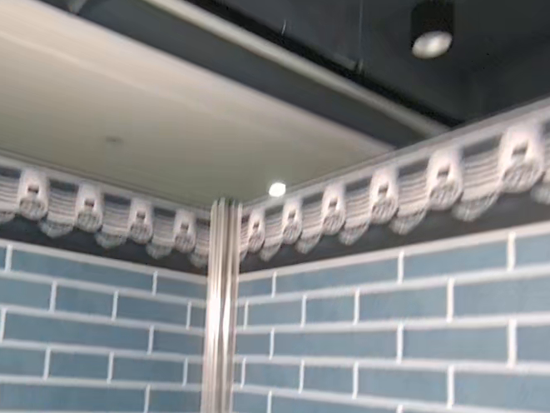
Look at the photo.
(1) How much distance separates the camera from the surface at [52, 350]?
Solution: 67.9 centimetres or so.
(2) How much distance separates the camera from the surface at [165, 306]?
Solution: 80.3 centimetres or so.
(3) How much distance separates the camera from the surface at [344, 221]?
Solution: 71.9 centimetres or so.
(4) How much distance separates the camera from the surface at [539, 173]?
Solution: 55.2 centimetres or so.
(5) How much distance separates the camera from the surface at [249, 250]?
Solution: 85.0 centimetres or so.
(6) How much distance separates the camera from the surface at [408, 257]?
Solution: 64.1 centimetres or so.
